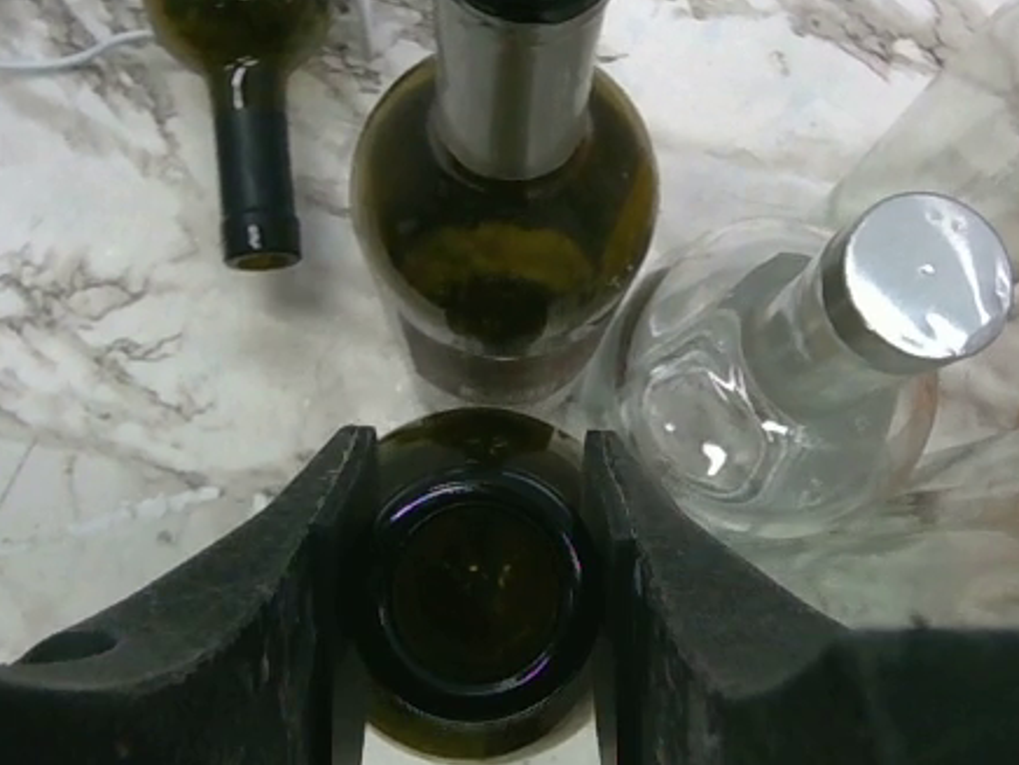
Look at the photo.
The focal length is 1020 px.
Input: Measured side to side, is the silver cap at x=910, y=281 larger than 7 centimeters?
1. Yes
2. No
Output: 2
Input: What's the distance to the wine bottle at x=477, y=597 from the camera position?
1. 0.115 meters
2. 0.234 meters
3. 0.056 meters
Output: 1
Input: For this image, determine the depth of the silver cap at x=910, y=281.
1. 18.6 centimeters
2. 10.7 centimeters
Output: 1
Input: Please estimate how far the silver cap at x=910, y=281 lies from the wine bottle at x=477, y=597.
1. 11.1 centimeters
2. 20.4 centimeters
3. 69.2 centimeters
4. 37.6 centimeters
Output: 1
